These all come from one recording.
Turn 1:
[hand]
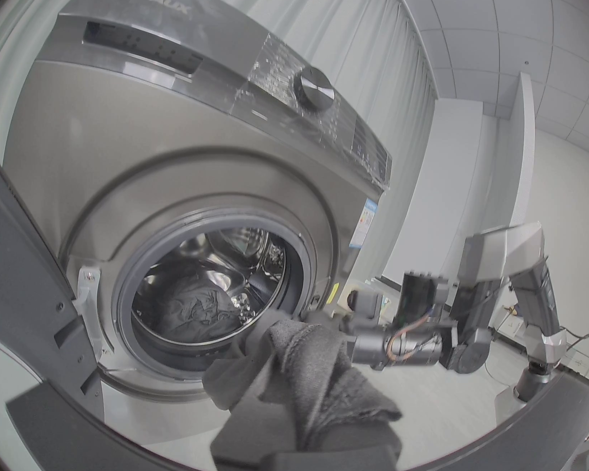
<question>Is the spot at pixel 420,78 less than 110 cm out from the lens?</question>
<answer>no</answer>
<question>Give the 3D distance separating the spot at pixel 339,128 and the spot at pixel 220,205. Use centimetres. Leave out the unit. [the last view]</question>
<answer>20.2</answer>
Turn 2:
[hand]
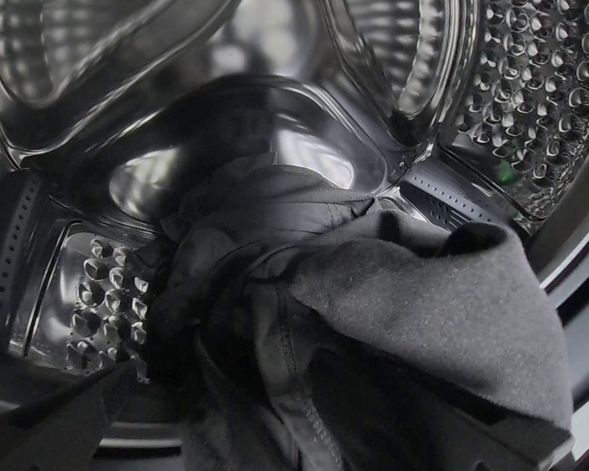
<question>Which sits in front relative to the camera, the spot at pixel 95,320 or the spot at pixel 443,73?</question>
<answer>spot at pixel 95,320</answer>
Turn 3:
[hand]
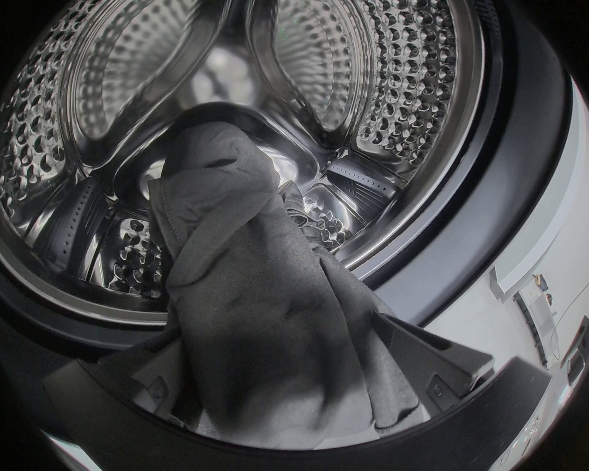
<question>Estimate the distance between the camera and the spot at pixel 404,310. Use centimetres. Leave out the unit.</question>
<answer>10.2</answer>
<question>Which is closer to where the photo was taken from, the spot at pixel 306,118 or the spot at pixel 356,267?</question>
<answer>spot at pixel 356,267</answer>
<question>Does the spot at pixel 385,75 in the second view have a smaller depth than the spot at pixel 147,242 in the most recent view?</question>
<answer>no</answer>
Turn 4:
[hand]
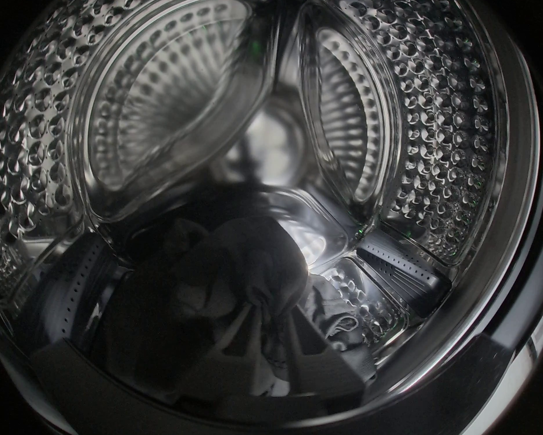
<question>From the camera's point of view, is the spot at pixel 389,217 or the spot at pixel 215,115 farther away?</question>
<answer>spot at pixel 389,217</answer>
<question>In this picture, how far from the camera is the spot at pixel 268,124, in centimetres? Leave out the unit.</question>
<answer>13.2</answer>
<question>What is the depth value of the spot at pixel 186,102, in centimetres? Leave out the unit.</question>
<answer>11.3</answer>
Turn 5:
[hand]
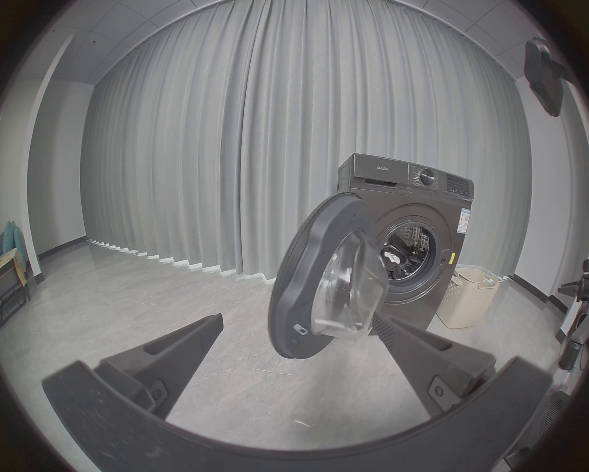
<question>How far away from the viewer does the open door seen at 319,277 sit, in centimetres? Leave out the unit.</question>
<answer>28.5</answer>
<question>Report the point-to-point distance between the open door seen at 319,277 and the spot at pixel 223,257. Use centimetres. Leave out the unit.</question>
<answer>114.2</answer>
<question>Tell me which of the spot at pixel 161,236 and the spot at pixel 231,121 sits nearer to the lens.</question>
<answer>spot at pixel 231,121</answer>
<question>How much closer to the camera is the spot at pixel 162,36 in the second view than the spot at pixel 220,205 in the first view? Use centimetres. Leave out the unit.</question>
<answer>6.8</answer>
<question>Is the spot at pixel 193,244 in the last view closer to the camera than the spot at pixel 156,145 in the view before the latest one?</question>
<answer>no</answer>
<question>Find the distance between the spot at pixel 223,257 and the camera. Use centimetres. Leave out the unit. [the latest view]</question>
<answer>123.8</answer>
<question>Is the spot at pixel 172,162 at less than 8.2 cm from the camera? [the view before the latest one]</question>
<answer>no</answer>
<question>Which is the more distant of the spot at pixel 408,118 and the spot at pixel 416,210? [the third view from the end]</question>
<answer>spot at pixel 408,118</answer>
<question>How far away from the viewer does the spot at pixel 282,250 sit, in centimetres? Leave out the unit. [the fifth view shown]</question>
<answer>122.0</answer>
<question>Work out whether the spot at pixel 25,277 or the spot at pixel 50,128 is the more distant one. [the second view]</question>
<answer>spot at pixel 50,128</answer>
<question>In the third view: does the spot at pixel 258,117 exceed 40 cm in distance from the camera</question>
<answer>no</answer>
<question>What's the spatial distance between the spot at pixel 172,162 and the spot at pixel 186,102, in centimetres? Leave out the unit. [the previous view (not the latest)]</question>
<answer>6.2</answer>
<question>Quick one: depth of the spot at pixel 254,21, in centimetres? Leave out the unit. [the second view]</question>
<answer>14.7</answer>
